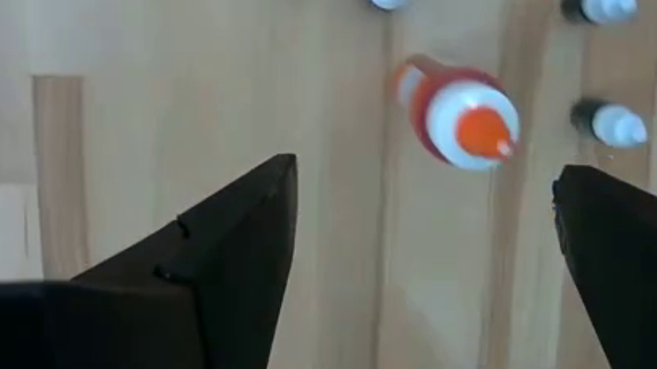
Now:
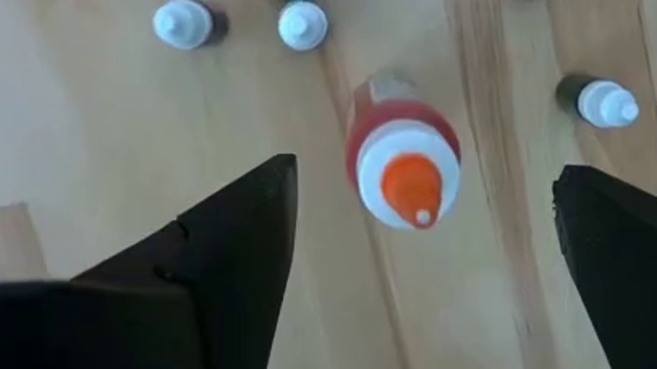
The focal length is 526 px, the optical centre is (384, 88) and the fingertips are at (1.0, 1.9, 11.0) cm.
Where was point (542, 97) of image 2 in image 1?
[561, 109]
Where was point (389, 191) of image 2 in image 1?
[463, 133]
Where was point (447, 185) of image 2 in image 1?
[508, 141]
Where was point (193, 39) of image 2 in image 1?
out of view
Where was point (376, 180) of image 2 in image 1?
[452, 122]
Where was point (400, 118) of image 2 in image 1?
[478, 80]
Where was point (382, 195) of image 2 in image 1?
[455, 134]
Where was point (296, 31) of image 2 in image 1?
out of view
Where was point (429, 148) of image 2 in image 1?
[502, 107]
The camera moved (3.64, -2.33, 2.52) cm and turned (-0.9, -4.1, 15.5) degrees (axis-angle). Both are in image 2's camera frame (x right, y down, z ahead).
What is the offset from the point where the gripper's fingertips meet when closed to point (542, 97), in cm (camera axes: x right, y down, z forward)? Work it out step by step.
Same point in image 1: (561, 109)
Lens distortion: small
Without the rotation = (561, 109) rotated by (0.9, 4.1, -15.5) degrees = (602, 47)
Shift in x = 602 − 542 = 60 px
Pixels from centre = 602 − 384 = 218 px
Depth = (focal length × move right − pixels from centre × move ahead) / shift = (526 × 3.64 − 218 × 2.52) / 60 = (1914.64 − 549.36) / 60 = 1365.28 / 60 = 22.8 cm
Right of the camera = (x − centre x) × depth / focal length = (542 − 384) × 22.8 / 526 = 6.8 cm
Down from the camera = (y − centre y) × depth / focal length = (97 − 88) × 22.8 / 526 = 0.4 cm
Offset = (right, down, depth) − fingertips = (6.8, 0.4, 22.8) − (1.0, 1.9, 11.0) = (5.8, -1.5, 11.8) cm
If I closed now, would that point be between the fingertips? no
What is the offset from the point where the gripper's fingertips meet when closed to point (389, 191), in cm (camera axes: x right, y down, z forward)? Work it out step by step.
Same point in image 1: (463, 133)
Lens distortion: small
Without the rotation = (463, 133) rotated by (0.9, 4.1, -15.5) degrees = (510, 97)
Shift in x = 510 − 389 = 121 px
Pixels from centre = 510 − 384 = 126 px
Depth = (focal length × move right − pixels from centre × move ahead) / shift = (526 × 3.64 − 126 × 2.52) / 121 = (1914.64 − 317.52) / 121 = 1597.12 / 121 = 13.2 cm
Right of the camera = (x − centre x) × depth / focal length = (389 − 384) × 13.2 / 526 = 0.1 cm
Down from the camera = (y − centre y) × depth / focal length = (191 − 88) × 13.2 / 526 = 2.6 cm
Offset = (right, down, depth) − fingertips = (0.1, 2.6, 13.2) − (1.0, 1.9, 11.0) = (-0.9, 0.7, 2.2) cm
If I closed now, would that point be between the fingertips? no
